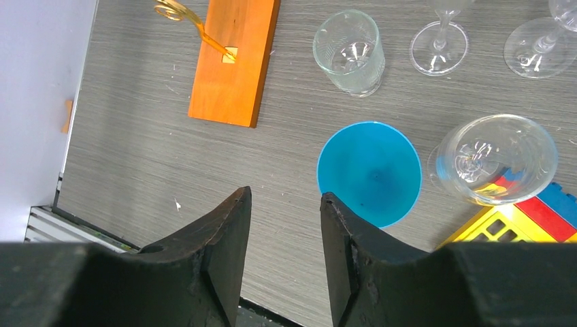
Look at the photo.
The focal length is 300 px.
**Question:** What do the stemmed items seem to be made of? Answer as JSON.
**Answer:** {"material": "glass"}

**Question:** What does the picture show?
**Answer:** Black gripper fingers are seen over a grey wood-look surface holding a blue round container, several clear glasses, an orange board with a gold-coloured object on it, and some colourful toy-like pieces.

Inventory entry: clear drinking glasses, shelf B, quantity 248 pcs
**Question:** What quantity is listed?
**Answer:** The listed quantity is 248 pcs.

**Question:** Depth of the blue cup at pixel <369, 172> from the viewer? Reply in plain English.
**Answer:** Close to 0.298 m.

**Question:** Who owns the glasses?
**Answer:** Can't tell from the photo.

